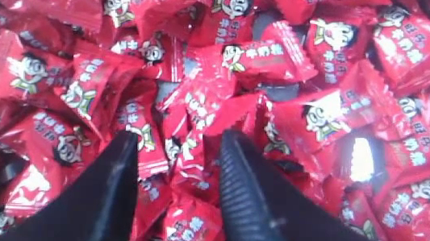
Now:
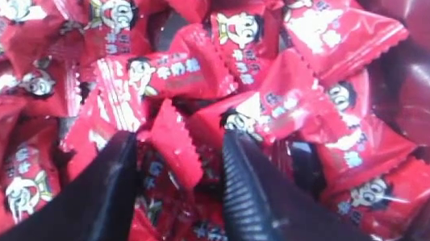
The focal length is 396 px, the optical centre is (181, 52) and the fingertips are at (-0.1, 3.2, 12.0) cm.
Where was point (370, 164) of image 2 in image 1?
out of view
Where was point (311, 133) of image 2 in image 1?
[380, 130]
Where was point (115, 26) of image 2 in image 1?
[231, 13]
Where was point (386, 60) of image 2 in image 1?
out of view
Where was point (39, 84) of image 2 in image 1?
[152, 51]
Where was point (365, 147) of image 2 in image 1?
[429, 149]
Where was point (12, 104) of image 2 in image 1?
[131, 64]
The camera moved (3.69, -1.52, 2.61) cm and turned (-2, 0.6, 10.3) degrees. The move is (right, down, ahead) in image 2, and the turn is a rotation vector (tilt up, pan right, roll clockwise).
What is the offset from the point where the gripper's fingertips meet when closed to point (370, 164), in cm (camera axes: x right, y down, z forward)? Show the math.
In image 1: out of view, so can't triangulate
Depth ≈ 11.9 cm
Right of the camera = (x - centre x) * depth / focal length = (370 - 181) * 11.9 / 396 = 5.7 cm
Down from the camera = (y - centre y) * depth / focal length = (164 - 52) * 11.9 / 396 = 3.4 cm
From the fingertips = (right, down, depth) - fingertips = (5.7, 3.4, 11.9) - (-0.1, 3.2, 12.0) = (5.8, 0.2, -0.1) cm
Would closing now pinch that exact spot? no
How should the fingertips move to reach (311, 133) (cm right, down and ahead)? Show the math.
In image 1: (380, 130)
Lens distortion: small
With the camera's turn undone = (380, 130) rotated by (2, -0.6, -10.3) degrees = (383, 79)
Shift in x = 383 - 311 = 72 px
Pixels from centre = 383 - 181 = 202 px
Depth = (focal length * move right - pixels from centre * move ahead) / shift = (396 * 3.69 - 202 * 2.61) / 72 = (1461.24 - 527.22) / 72 = 934.02 / 72 = 13.0 cm
Right of the camera = (x - centre x) * depth / focal length = (311 - 181) * 13.0 / 396 = 4.3 cm
Down from the camera = (y - centre y) * depth / focal length = (133 - 52) * 13.0 / 396 = 2.7 cm
From the fingertips = (right, down, depth) - fingertips = (4.3, 2.7, 13.0) - (-0.1, 3.2, 12.0) = (4.4, -0.5, 1.0) cm
Would closing now pinch that exact spot? maybe
